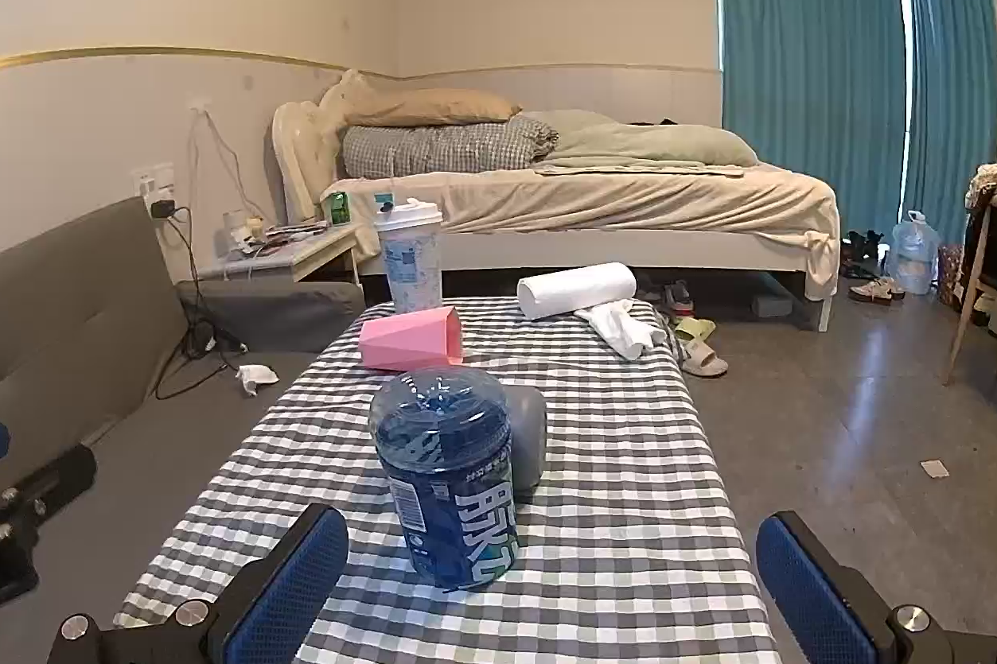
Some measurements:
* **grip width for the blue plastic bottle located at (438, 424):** 5.9 cm.
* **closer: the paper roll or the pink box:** The pink box.
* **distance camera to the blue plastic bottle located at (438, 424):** 21.4 cm.
